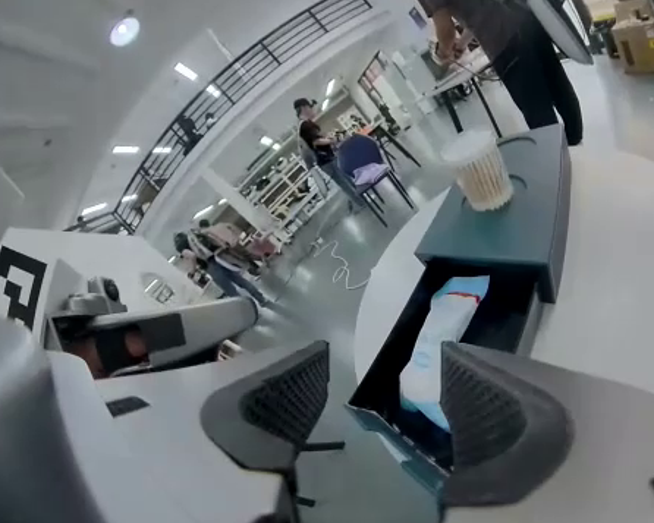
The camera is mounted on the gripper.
Which one is deeper in the image, the white-and-blue packet near x=440, y=312 or the surface at x=304, y=199?
Answer: The surface at x=304, y=199
Is the surface at x=318, y=69 nearer the camera than the surface at x=324, y=254 is? True or false?
Answer: False
Find the depth of the surface at x=340, y=295.
Answer: 2.01m
Give me the range from the camera to the surface at x=374, y=349.
Answer: 0.33m
How far from the camera would you say the surface at x=506, y=100 is?
Answer: 1.80m
